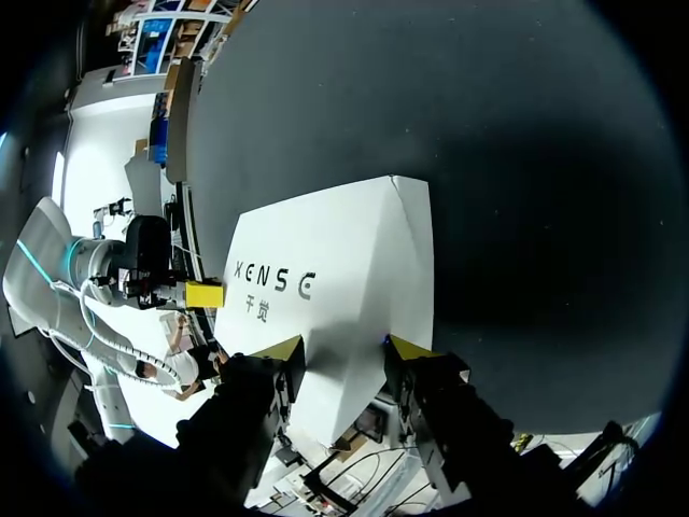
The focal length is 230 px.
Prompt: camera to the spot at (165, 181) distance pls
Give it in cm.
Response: 175

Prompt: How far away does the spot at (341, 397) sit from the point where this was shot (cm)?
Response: 10

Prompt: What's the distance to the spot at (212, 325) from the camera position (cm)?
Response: 114

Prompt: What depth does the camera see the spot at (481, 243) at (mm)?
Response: 116

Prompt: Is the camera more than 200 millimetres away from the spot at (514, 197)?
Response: No

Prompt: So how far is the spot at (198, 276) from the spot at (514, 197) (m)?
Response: 1.41

